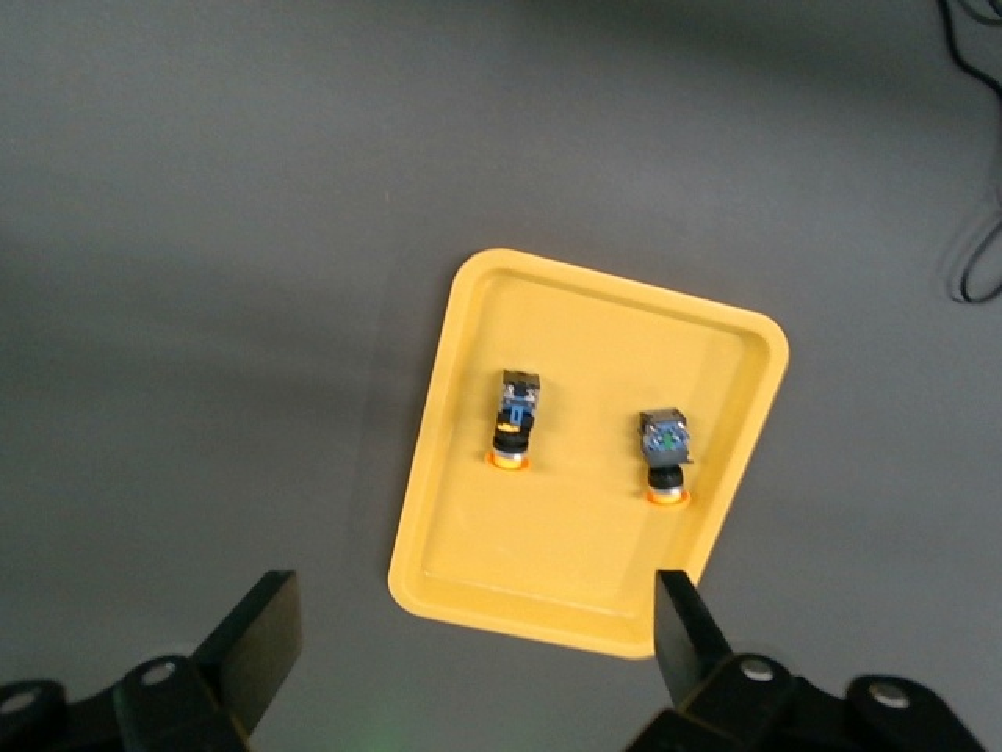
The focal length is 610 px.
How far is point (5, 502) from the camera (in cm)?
53.9
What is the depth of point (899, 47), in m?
0.425
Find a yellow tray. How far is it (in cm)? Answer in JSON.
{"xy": [544, 552], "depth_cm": 55.1}
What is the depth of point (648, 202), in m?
0.457
